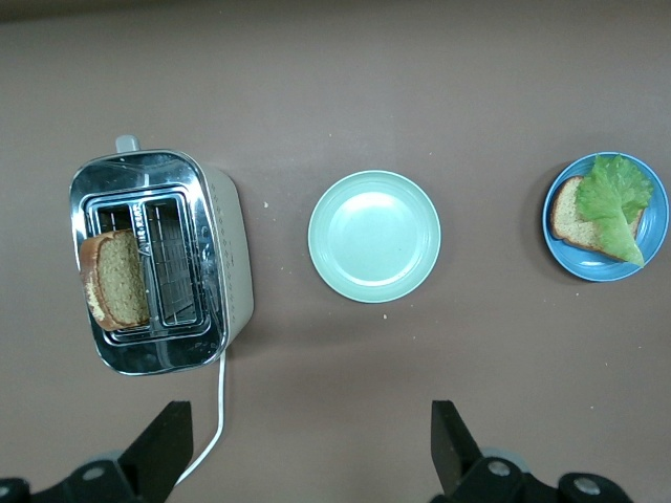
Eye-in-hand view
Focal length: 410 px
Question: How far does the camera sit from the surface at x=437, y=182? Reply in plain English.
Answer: Seen from the camera, the surface at x=437, y=182 lies at a depth of 626 mm.

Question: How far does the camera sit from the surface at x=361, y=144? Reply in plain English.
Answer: Seen from the camera, the surface at x=361, y=144 lies at a depth of 618 mm.

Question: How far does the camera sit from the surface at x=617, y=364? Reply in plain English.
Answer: Seen from the camera, the surface at x=617, y=364 lies at a depth of 658 mm.

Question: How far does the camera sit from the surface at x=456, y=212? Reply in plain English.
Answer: Seen from the camera, the surface at x=456, y=212 lies at a depth of 630 mm.

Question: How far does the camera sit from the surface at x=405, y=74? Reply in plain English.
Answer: Seen from the camera, the surface at x=405, y=74 lies at a depth of 611 mm.

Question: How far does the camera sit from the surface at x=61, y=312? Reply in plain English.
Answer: Seen from the camera, the surface at x=61, y=312 lies at a depth of 624 mm.

